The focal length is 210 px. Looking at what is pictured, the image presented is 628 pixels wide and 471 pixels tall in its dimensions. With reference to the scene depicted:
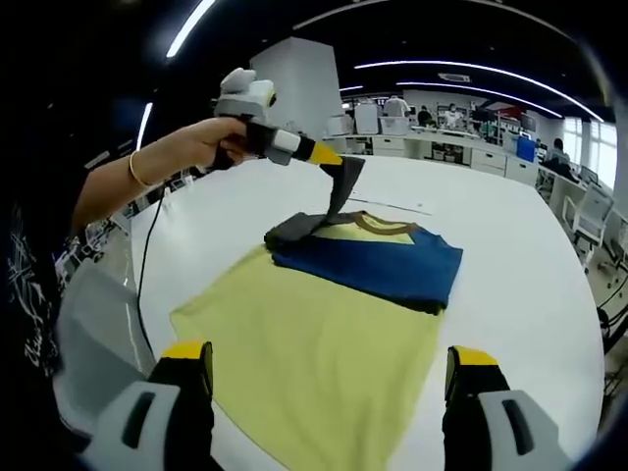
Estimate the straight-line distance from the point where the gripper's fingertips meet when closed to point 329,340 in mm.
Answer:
104

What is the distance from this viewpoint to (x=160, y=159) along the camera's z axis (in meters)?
0.163

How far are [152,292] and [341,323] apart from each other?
1.327ft

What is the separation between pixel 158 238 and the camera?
1.846ft

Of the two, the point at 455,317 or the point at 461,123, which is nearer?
the point at 455,317

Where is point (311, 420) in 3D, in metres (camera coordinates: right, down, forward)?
(-0.013, 0.160, 0.146)

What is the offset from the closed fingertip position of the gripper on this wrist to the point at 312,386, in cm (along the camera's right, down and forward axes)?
(-2.4, 8.2, 5.0)

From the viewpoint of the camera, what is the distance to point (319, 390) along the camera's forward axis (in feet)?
0.568

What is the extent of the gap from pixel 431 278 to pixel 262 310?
0.786 ft

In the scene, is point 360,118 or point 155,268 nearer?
point 155,268

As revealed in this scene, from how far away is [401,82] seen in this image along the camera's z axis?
4368 mm

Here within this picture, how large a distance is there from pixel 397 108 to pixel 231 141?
177.08 inches

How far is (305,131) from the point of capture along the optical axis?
257.0 cm

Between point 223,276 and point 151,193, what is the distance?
5.252 m

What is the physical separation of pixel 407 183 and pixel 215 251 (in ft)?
1.943

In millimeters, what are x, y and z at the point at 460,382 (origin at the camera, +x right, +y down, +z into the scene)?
(60, 58, 63)

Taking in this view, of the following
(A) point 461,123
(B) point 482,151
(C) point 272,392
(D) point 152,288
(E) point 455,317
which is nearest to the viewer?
(C) point 272,392

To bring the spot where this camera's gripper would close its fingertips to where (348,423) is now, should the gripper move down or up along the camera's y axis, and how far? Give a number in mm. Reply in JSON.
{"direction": "down", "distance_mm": 103}

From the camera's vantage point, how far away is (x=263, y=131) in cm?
20.2

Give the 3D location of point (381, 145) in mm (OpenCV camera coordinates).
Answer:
(646, -1215, 2109)

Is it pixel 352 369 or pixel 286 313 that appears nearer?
pixel 352 369

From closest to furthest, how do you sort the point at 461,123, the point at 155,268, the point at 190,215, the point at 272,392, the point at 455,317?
1. the point at 272,392
2. the point at 455,317
3. the point at 155,268
4. the point at 190,215
5. the point at 461,123

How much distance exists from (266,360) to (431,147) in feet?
16.174

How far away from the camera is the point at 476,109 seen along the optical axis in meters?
3.441

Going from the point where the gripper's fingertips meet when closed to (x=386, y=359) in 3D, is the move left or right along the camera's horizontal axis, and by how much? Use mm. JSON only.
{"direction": "right", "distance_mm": 53}

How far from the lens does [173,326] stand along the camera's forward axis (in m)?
0.253

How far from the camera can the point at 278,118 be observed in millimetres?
2579
